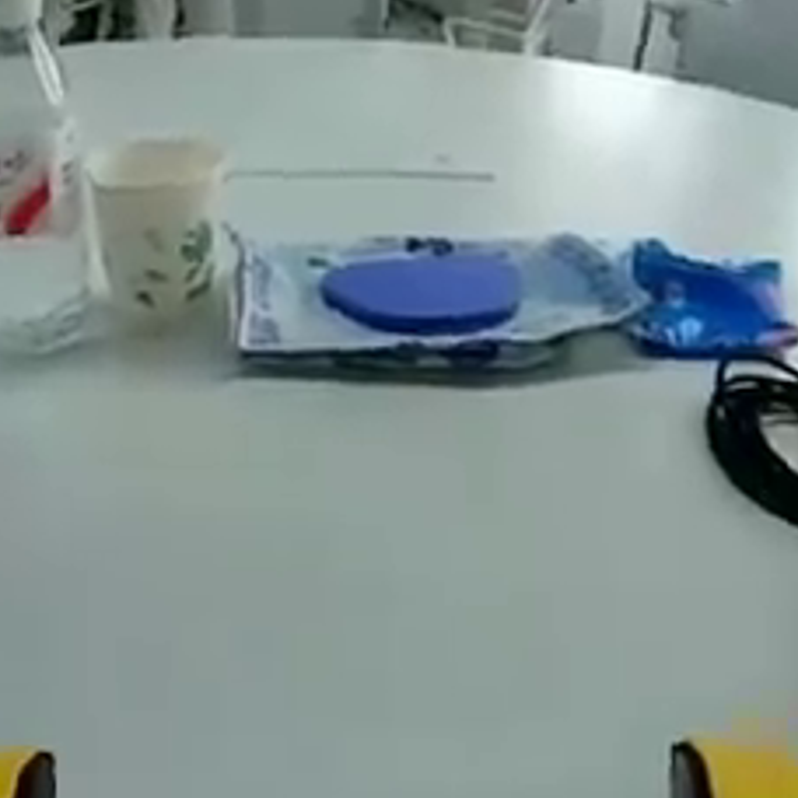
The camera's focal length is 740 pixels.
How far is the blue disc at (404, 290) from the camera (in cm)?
39.3
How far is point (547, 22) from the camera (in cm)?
263.3
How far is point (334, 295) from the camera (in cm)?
37.6
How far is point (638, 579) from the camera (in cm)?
26.1
